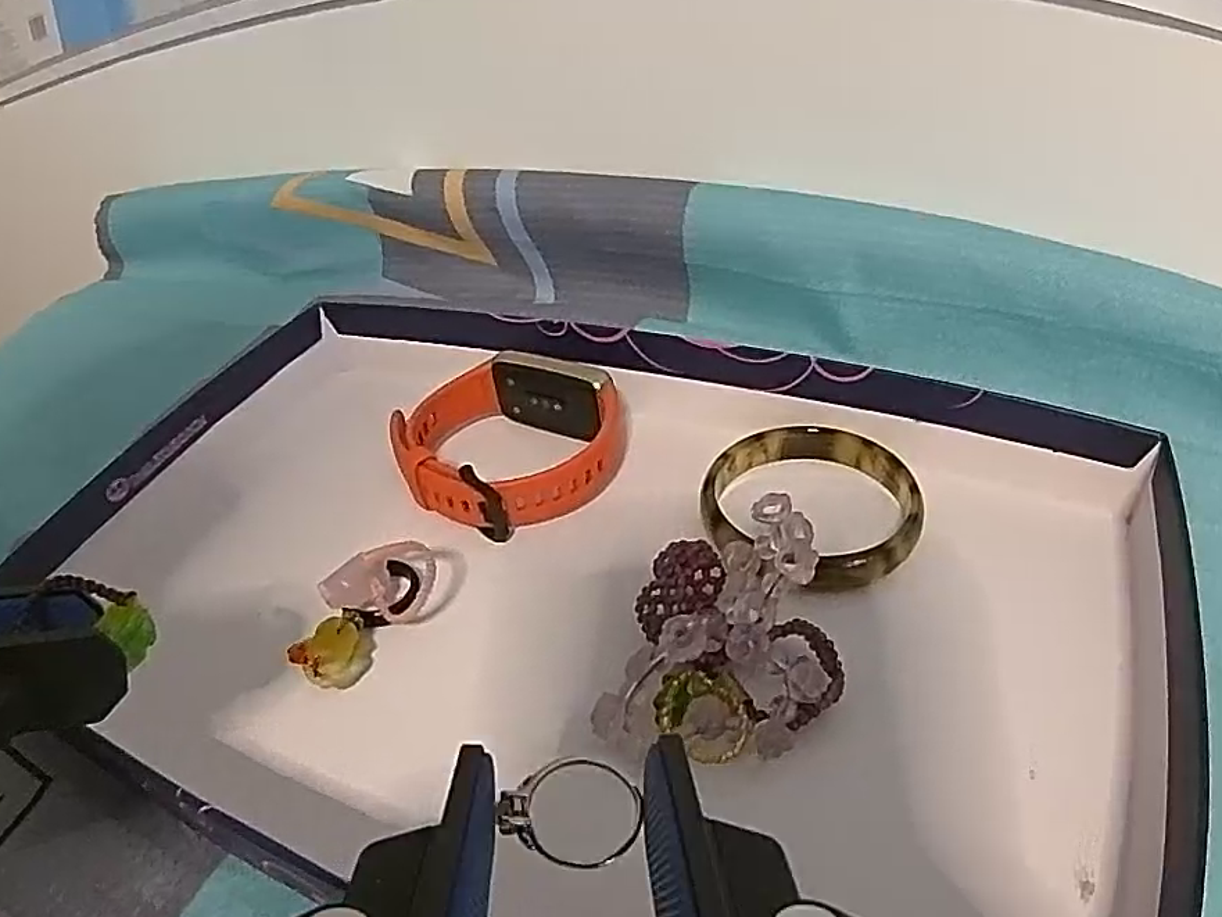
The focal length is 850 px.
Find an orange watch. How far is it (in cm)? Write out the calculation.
Location: (540, 393)
Edge pixels: (414, 497), (616, 390)
Span in pixels = sqrt((616 - 414)^2 + (497 - 390)^2) = 229 px
True span: about 6.7 cm
Depth = focal length * true span / span in pixels = 850 * 6.7 / 229 = 24.9 cm
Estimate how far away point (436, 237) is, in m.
0.392
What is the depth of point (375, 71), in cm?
36.7
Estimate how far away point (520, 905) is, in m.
0.159
